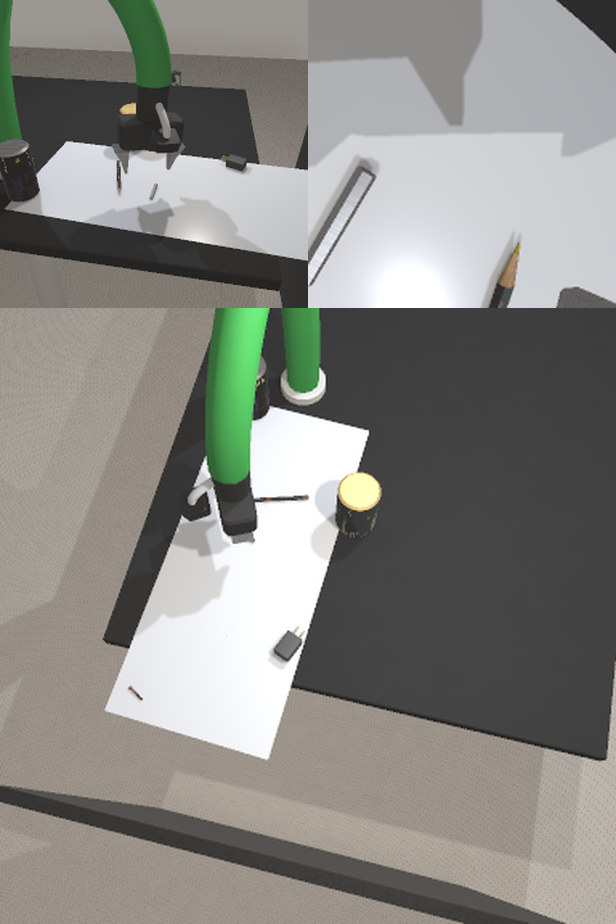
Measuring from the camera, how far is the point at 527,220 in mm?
177

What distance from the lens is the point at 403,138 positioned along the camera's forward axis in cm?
15.4

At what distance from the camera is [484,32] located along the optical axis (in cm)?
15.6

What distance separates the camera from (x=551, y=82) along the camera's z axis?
0.553 ft

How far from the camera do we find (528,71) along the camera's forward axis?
0.165 m
